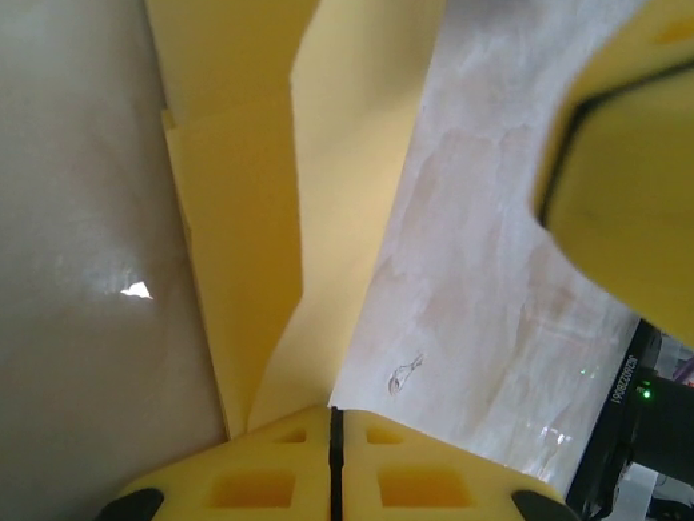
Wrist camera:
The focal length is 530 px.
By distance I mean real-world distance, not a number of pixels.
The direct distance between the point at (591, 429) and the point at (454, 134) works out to 28.4 cm.
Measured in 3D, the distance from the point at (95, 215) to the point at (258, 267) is 2.0 cm.
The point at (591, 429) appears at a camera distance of 33.2 cm.
